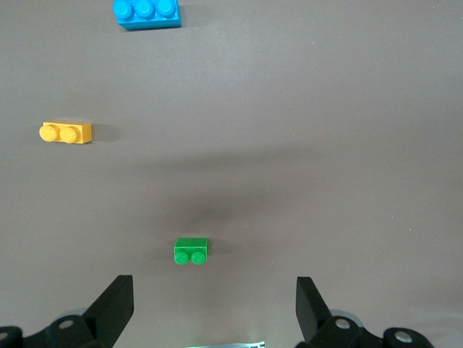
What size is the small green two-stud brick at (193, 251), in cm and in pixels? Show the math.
True size ~ 6.4 cm
Opposite edges: (173, 251), (207, 251)
Size in pixels = 207 - 173 = 34 px
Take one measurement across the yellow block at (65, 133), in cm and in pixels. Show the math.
True size ~ 3.4 cm
Opposite edges: (65, 122), (65, 142)
Size in pixels = 142 - 122 = 20 px
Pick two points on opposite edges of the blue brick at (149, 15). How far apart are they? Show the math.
True size ~ 9.5 cm
Opposite edges: (115, 15), (179, 15)
Size in pixels = 179 - 115 = 64 px
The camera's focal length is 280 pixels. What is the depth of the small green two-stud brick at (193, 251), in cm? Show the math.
Distance = focal length * true size / size in pixels = 280 * 6.4 / 34 = 52.7 cm
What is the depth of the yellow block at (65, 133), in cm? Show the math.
Distance = focal length * true size / size in pixels = 280 * 3.4 / 20 = 47.6 cm
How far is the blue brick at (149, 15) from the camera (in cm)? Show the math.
Distance = focal length * true size / size in pixels = 280 * 9.5 / 64 = 41.6 cm
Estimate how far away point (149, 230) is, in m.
0.563
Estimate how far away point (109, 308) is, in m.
0.123
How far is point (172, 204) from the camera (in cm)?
55.1
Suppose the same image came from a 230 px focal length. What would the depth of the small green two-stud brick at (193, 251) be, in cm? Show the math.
Distance = focal length * true size / size in pixels = 230 * 6.4 / 34 = 43.3 cm
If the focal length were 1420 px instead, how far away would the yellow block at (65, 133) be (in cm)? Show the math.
Distance = focal length * true size / size in pixels = 1420 * 3.4 / 20 = 241.4 cm
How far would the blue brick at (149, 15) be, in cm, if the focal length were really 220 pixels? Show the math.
Distance = focal length * true size / size in pixels = 220 * 9.5 / 64 = 32.7 cm
